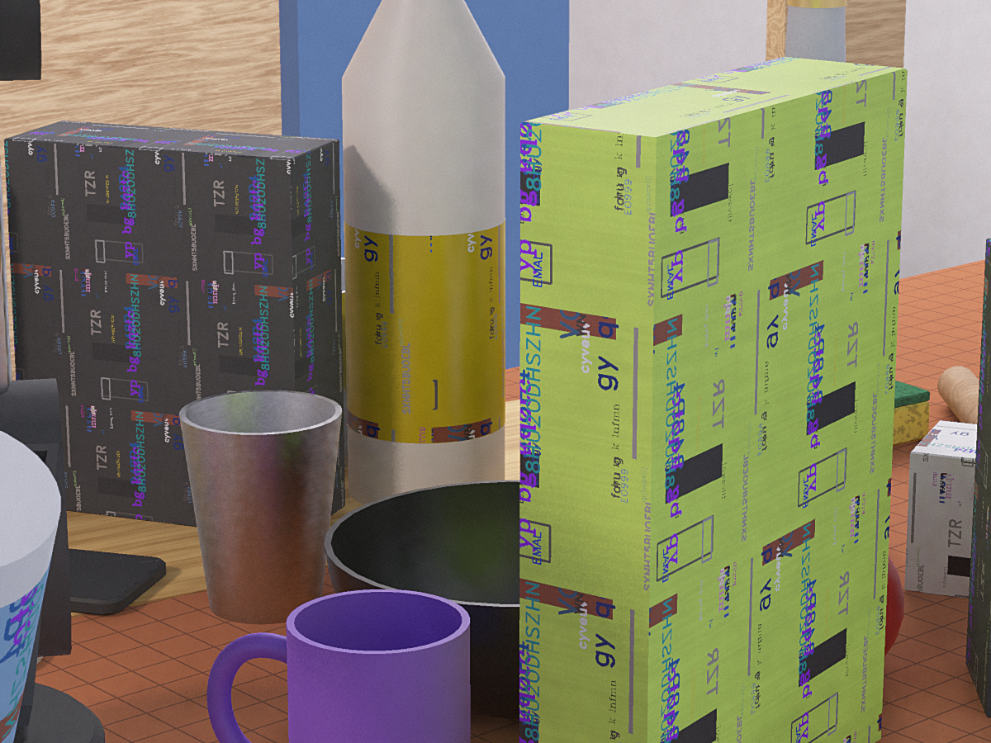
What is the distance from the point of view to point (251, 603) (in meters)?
1.29

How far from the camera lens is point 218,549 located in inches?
50.51

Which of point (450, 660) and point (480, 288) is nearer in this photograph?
point (450, 660)

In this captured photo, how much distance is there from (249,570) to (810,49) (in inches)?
14.93

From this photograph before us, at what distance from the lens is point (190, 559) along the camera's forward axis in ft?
4.53

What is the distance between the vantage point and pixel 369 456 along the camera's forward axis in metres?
1.46

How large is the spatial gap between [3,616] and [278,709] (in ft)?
1.67

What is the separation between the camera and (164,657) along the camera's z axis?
1.25 metres

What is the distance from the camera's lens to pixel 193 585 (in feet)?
4.40

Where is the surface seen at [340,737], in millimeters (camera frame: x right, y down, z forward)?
(-59, 141, 1022)

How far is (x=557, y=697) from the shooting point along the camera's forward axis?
3.289ft

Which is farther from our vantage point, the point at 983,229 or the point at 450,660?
the point at 983,229

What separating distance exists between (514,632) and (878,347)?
192 millimetres

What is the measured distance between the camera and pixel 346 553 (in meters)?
1.22

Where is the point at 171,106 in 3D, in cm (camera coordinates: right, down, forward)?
(-61.4, -50.3, 504.1)

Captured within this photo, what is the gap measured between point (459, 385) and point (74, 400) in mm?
208

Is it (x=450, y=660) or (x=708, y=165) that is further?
(x=450, y=660)
